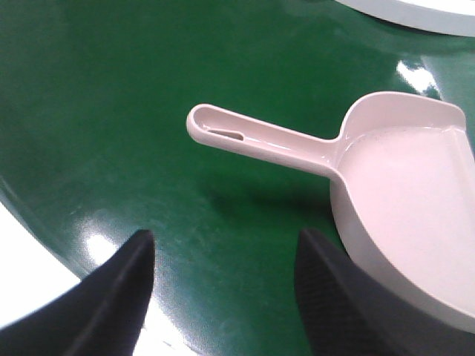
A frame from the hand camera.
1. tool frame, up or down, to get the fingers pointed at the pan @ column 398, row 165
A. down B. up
A
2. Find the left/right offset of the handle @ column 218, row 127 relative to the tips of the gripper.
left 0.4 cm
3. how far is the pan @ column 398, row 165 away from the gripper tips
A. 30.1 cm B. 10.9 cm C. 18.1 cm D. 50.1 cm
A
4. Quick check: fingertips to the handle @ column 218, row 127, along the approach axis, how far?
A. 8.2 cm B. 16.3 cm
B
